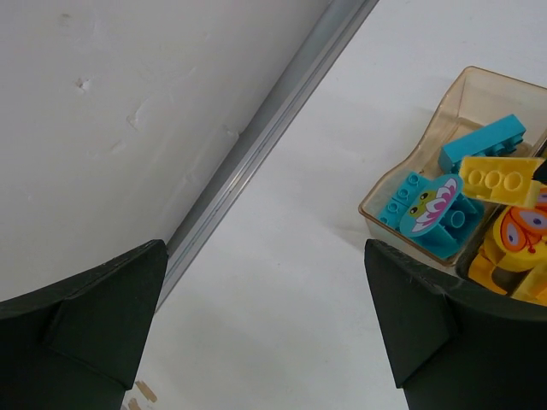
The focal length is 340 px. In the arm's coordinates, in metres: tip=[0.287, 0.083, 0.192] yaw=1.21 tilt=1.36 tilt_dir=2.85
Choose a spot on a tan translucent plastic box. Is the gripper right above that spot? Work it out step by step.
Tan translucent plastic box: at (483, 96)
Spot straight below the gripper: (331, 311)
Offset right in the picture ≈ 0.155 m
Offset up in the picture ≈ 0.167 m
Picture right, in the arm's axes = (cos(yaw), sin(yaw)) = (cos(1.21), sin(1.21)) = (0.353, 0.936)
Picture up, in the arm's axes = (-sin(yaw), cos(yaw)) = (-0.936, 0.353)
Move = offset right × picture right + offset up × picture up = 0.155 × (0.353, 0.936) + 0.167 × (-0.936, 0.353) = (-0.102, 0.204) m
Target = tip + move = (0.287, 0.083) + (-0.102, 0.204) = (0.185, 0.287) m
Distance to move = √((-0.102)² + 0.204²) = 0.228 m
Lined up (within 0.02 m)? 0.228 ≥ 0.02, so no
